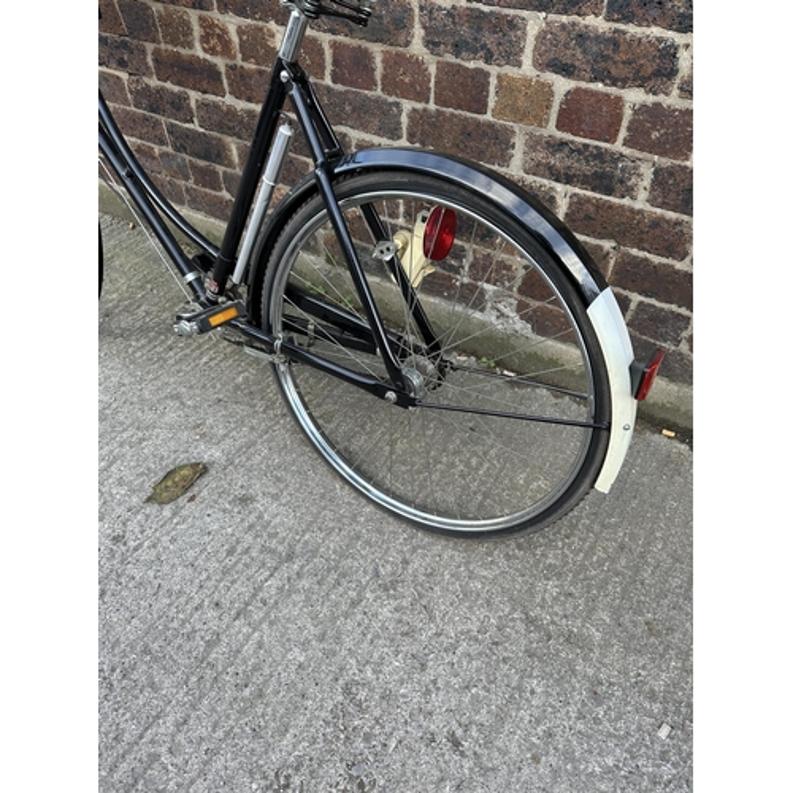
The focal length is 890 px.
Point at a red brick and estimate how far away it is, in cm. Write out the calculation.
Pixel: (608, 56)
Endpoints: (535, 43), (678, 67)
Span in the image = √((678 - 535)² + (67 - 43)²) = 145 px
Actual span ≈ 21.6 cm
Distance = focal length × actual span / span in the image = 890 × 21.6 / 145 = 132.6 cm
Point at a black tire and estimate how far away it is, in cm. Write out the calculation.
Pixel: (475, 368)
Endpoints: (316, 197), (563, 511)
Span in the image = √((563 - 316)² + (511 - 197)²) = 400 px
Actual span ≈ 73.2 cm
Distance = focal length × actual span / span in the image = 890 × 73.2 / 400 = 162.9 cm
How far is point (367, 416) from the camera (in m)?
1.68
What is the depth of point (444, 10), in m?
1.41
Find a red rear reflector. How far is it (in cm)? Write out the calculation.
Pixel: (440, 233)
Endpoints: (433, 260), (444, 210)
Span in the image = √((444 - 433)² + (260 - 210)²) = 51 px
Actual span ≈ 7.3 cm
Distance = focal length × actual span / span in the image = 890 × 7.3 / 51 = 127.4 cm
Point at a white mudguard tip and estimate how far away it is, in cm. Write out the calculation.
Pixel: (617, 383)
Endpoints: (609, 289), (609, 489)
Span in the image = 489 - 289 = 200 px
Actual span ≈ 26.4 cm
Distance = focal length × actual span / span in the image = 890 × 26.4 / 200 = 117.5 cm
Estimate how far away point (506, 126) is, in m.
1.48
